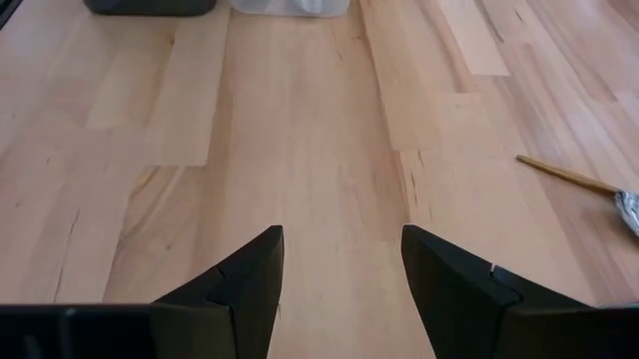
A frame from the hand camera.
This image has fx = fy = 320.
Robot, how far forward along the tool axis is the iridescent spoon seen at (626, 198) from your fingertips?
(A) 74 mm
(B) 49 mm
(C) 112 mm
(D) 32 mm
C
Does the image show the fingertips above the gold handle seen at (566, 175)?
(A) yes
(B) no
B
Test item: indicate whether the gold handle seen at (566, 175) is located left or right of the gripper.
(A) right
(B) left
A
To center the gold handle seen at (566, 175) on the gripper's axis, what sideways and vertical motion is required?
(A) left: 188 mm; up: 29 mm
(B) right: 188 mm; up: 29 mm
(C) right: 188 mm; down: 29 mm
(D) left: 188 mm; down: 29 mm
C
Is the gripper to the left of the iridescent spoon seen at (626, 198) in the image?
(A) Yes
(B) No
A
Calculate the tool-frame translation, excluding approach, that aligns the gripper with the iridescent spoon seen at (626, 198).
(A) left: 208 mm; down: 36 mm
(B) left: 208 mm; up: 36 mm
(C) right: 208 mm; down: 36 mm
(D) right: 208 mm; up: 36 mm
C
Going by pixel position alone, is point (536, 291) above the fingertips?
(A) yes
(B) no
B
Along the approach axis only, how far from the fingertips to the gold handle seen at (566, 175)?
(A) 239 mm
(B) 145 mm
B
